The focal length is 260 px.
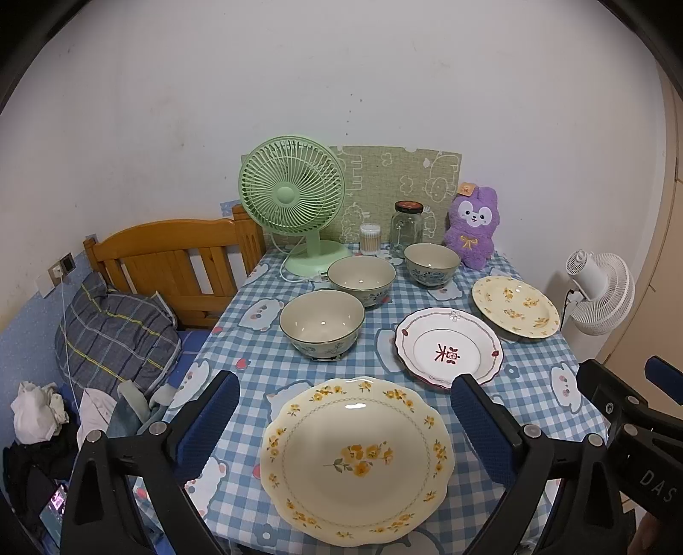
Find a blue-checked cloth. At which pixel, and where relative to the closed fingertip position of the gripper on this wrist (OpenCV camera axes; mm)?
[256, 337], offset (-155, 35, 314)

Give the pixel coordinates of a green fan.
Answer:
(291,188)

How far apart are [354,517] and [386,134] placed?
734mm

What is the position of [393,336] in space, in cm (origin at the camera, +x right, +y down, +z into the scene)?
(8.3, 6.4, 43.8)

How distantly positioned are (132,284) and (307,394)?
42.37 inches

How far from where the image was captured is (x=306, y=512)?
200 millimetres

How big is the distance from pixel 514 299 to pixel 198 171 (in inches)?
35.55

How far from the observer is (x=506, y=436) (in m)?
0.063

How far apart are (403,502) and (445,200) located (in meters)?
0.683

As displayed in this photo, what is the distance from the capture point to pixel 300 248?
68.1 centimetres

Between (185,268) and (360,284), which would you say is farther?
(185,268)

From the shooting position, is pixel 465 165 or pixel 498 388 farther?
pixel 465 165

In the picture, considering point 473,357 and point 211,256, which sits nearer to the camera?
point 473,357

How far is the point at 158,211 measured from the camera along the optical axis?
2.281 ft

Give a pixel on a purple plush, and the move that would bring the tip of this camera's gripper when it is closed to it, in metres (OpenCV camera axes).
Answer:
[472,226], offset (0.315, -0.212, 0.446)

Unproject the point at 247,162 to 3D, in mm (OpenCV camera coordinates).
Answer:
(-186, -260, 432)

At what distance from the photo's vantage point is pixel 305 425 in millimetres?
294

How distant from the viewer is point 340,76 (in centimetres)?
46.9

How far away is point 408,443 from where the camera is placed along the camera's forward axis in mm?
273

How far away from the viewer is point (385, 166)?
60.9 centimetres

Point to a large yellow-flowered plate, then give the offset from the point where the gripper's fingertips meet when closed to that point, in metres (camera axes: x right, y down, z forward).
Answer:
(357, 459), offset (0.015, 0.152, 0.134)
